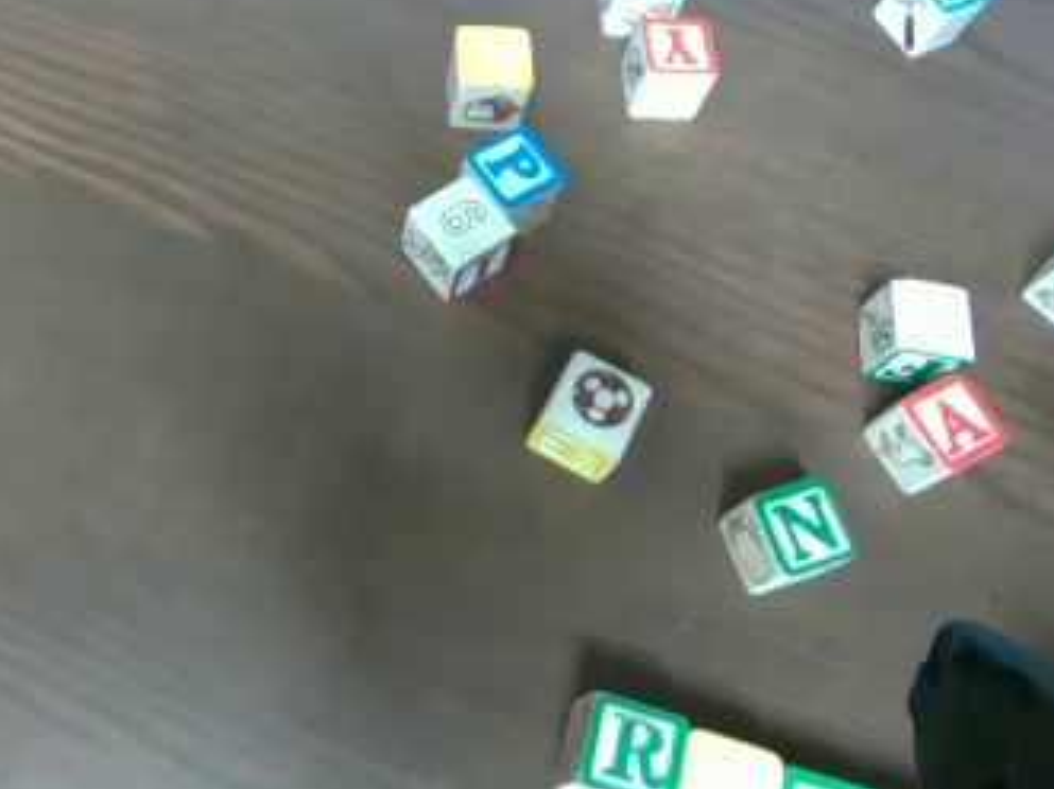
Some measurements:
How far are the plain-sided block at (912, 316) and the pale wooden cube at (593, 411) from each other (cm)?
Around 13.1 centimetres, point to point.
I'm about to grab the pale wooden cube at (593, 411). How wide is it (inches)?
1.1 inches, roughly.
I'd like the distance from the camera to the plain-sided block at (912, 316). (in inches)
It's 15.1 inches away.
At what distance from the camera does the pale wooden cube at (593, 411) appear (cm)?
Approximately 35.4 centimetres.
